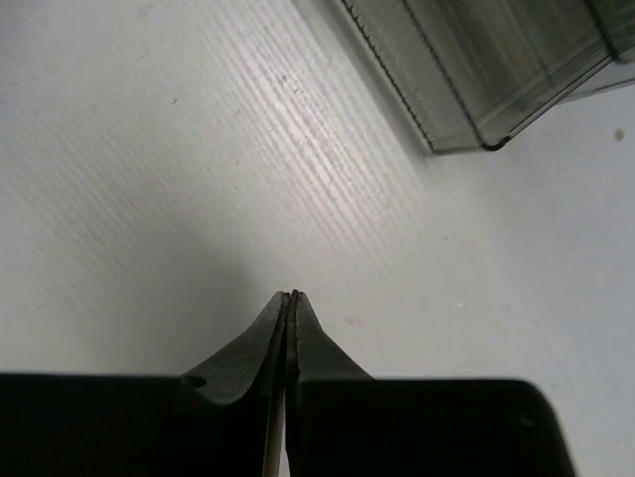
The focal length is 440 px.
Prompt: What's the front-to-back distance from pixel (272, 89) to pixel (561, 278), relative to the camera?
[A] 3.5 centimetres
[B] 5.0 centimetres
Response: A

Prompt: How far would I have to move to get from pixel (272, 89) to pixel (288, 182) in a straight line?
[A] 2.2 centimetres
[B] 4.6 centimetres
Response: B

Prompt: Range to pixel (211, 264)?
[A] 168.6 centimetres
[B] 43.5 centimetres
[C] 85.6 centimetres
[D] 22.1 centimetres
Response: D

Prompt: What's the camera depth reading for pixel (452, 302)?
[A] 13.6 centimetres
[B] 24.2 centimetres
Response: B

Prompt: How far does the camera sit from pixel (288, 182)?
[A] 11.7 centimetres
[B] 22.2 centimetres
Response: B

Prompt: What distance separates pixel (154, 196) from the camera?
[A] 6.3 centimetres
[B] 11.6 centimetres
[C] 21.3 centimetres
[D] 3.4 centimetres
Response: C

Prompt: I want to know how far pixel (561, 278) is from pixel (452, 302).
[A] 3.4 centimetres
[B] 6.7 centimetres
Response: B

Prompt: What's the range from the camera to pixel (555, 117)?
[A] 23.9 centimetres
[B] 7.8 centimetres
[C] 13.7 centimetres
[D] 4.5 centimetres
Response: A

